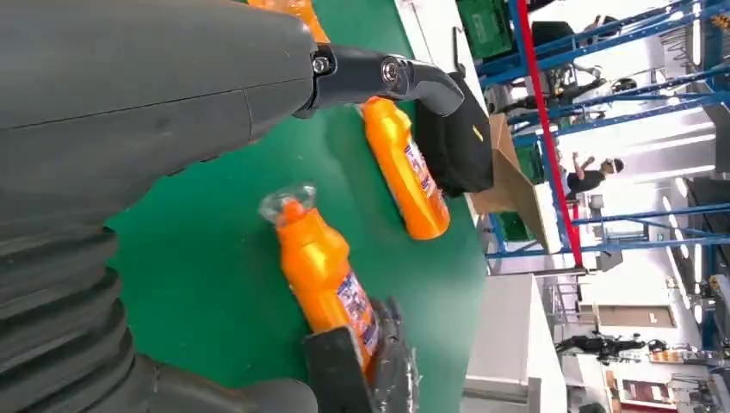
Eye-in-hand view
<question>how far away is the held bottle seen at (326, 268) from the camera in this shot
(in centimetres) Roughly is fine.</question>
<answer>39 centimetres</answer>
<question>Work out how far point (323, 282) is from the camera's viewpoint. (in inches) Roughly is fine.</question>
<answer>15 inches</answer>
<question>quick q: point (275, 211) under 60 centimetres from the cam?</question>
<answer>Yep</answer>
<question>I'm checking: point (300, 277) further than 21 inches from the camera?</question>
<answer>Nope</answer>
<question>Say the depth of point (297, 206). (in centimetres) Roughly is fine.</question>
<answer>38 centimetres</answer>
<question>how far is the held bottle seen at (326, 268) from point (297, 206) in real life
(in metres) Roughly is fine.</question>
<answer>0.07 metres</answer>
